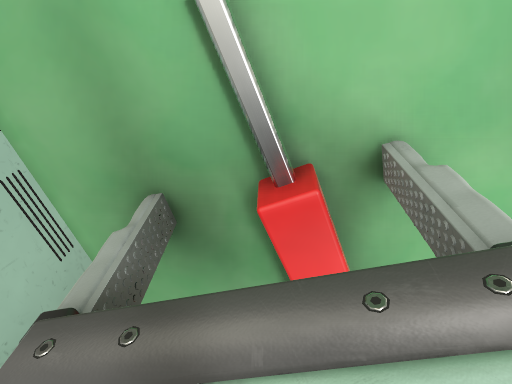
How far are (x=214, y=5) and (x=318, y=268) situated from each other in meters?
0.114

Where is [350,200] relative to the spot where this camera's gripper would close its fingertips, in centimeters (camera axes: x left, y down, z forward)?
(-4.1, 0.7, 0.2)

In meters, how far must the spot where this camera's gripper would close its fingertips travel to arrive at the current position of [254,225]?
0.026

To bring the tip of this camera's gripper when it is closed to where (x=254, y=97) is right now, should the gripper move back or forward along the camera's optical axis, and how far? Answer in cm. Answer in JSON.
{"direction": "back", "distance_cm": 3.6}

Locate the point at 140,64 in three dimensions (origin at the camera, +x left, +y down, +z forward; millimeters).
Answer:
(48, -53, 126)

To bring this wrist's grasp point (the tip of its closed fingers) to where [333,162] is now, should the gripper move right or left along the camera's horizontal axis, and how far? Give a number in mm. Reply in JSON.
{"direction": "right", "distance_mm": 30}

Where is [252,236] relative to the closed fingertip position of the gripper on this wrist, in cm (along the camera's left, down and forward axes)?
(0.9, 2.7, 1.6)

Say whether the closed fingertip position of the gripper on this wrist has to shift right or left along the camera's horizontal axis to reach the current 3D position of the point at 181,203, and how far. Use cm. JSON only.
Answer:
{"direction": "left", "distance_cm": 4.6}

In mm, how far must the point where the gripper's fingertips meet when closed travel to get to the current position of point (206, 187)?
32

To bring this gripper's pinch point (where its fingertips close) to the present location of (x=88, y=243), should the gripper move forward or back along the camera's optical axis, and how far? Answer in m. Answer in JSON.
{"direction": "forward", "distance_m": 0.025}

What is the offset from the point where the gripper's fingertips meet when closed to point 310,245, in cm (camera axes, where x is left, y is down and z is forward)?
(-1.7, 2.6, -1.8)

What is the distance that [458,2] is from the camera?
0.111 metres

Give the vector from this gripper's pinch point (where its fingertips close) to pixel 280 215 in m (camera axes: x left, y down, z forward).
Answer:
(-0.003, 0.013, -0.025)

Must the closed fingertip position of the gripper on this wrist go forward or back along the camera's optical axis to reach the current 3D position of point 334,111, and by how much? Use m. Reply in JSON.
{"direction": "back", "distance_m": 0.020}

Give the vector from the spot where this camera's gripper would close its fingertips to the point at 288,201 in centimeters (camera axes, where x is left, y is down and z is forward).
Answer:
(-0.6, 0.7, -2.8)

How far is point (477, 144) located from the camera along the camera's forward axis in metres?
0.138

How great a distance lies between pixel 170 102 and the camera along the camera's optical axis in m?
0.133

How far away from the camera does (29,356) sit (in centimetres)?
6.6
